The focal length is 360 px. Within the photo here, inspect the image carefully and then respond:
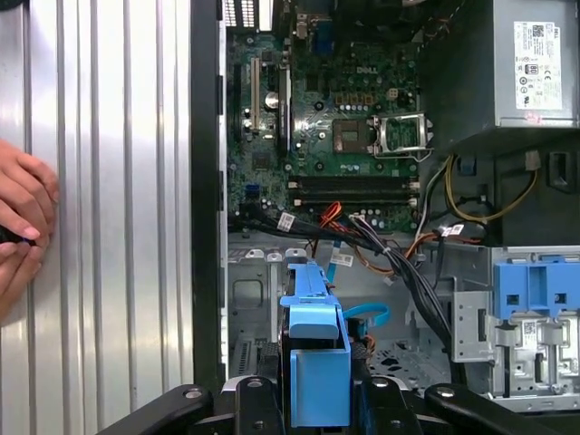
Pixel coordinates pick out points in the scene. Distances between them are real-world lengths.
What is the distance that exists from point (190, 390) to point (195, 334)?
0.589 feet

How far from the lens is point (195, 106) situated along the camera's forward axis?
0.277 m

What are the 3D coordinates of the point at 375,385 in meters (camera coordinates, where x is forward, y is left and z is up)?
(0.111, -0.027, -0.051)

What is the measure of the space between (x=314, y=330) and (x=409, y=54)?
430 mm

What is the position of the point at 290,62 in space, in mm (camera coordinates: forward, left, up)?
(421, -3, 187)

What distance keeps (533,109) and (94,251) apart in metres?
0.495

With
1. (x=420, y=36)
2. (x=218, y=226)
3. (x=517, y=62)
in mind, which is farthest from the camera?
(x=420, y=36)

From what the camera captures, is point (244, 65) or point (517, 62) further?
point (244, 65)

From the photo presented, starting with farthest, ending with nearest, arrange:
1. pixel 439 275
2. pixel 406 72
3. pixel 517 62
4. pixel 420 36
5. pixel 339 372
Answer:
pixel 406 72 → pixel 420 36 → pixel 439 275 → pixel 517 62 → pixel 339 372

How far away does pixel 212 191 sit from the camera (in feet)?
0.916

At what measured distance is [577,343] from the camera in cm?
31.3

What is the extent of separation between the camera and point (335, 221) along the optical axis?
1.311 feet

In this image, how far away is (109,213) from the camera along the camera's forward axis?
0.444 m

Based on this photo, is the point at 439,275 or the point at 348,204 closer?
the point at 439,275

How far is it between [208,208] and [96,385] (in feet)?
1.050

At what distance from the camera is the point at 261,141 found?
0.438 m

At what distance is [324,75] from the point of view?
44.3 cm

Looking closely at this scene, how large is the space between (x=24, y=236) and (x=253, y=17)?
35.1 cm

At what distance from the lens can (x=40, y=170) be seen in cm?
41.8

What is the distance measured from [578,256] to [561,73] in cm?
16.2

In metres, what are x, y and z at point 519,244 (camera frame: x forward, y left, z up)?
(0.417, -0.272, -0.027)

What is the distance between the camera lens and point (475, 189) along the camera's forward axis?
0.465 m
